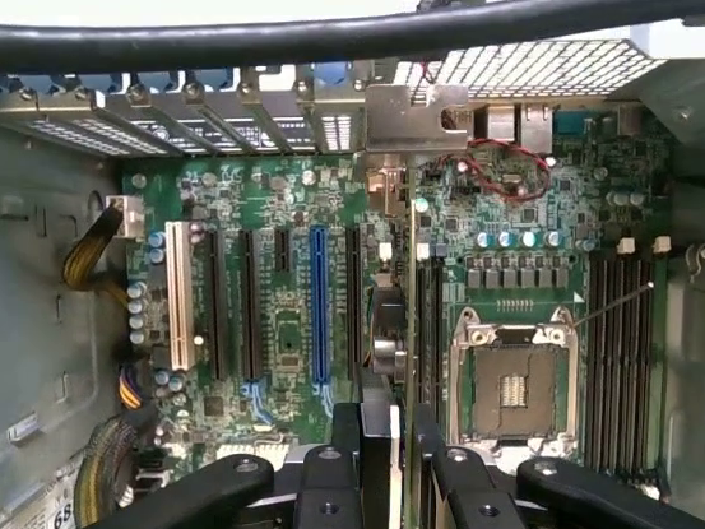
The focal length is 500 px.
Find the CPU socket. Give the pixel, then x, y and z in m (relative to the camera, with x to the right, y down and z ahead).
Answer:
(516, 381), at (0.099, 0.071, 0.300)

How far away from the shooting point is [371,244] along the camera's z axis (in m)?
0.297

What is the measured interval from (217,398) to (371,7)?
0.776 ft

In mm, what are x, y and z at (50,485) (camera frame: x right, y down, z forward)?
(-144, 105, 230)

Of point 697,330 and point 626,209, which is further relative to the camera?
point 626,209

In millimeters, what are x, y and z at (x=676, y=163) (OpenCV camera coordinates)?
(186, -58, 292)

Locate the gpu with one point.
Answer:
[414, 281]

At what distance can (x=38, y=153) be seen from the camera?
22.9 cm

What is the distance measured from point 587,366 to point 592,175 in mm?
113

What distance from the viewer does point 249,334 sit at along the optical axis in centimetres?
29.2

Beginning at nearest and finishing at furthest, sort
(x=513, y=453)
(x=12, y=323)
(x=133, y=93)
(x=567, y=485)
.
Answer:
(x=567, y=485) < (x=133, y=93) < (x=12, y=323) < (x=513, y=453)

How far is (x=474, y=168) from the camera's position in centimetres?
29.2

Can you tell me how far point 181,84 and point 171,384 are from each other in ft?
0.596

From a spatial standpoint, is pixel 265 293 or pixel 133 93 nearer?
pixel 133 93

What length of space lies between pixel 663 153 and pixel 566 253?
0.262 feet

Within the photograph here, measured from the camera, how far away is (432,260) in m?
0.292

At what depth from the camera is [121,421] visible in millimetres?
232

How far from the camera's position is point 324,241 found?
0.293 meters

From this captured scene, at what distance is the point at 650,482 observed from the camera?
0.954ft
